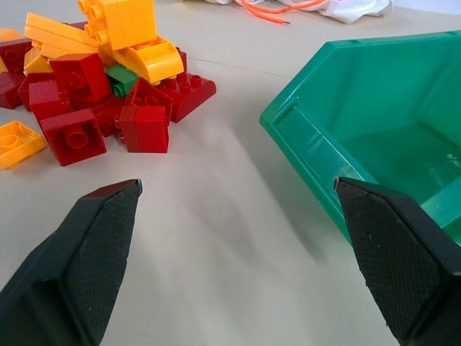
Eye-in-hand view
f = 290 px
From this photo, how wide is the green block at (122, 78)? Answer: 0.020 metres
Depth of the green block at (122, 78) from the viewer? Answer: 0.219 metres
